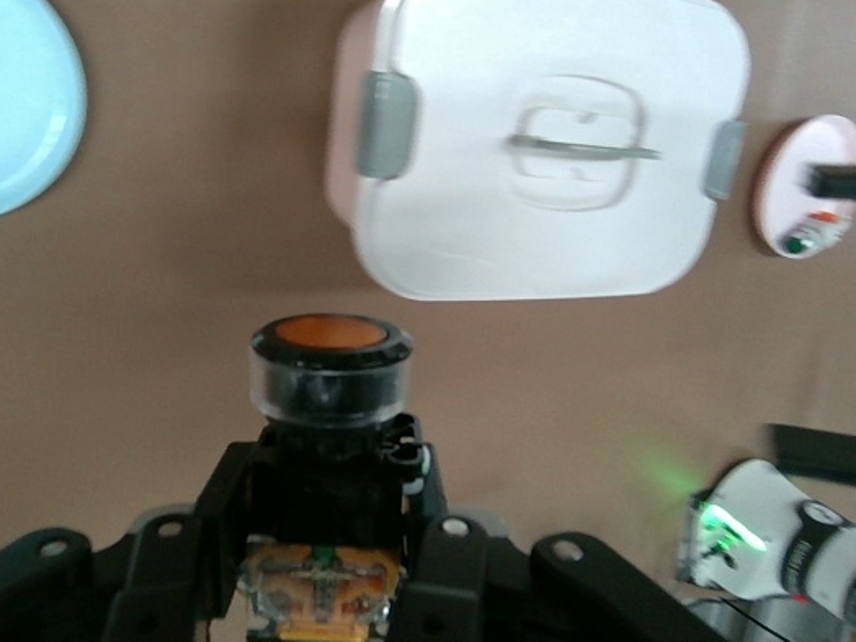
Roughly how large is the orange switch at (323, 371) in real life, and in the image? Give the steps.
Real size ≈ 3.3 cm
Edges: (254, 371), (407, 371)
Apparent size = 407 − 254 = 153 px
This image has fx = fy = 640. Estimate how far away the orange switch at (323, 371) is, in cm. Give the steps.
Distance = focal length × real size ÷ apparent size = 640 × 3.3 ÷ 153 = 13.8 cm
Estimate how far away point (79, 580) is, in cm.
10.6
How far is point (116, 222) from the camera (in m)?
0.498
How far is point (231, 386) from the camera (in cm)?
57.7
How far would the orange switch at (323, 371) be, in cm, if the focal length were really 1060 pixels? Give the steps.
Distance = focal length × real size ÷ apparent size = 1060 × 3.3 ÷ 153 = 22.9 cm
